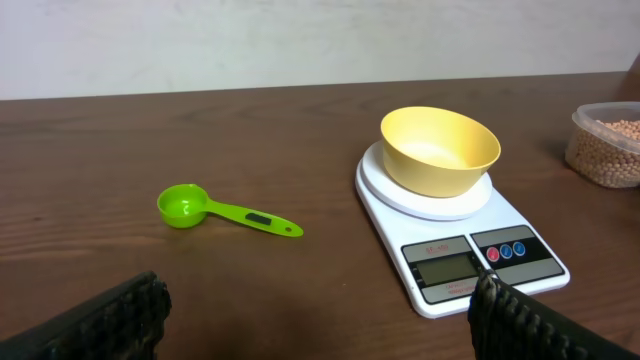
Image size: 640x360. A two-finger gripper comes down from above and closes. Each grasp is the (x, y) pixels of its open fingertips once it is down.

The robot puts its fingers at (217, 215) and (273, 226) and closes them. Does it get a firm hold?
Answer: No

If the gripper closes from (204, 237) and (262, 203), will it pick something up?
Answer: Yes

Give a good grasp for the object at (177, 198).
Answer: [[168, 243], [210, 189]]

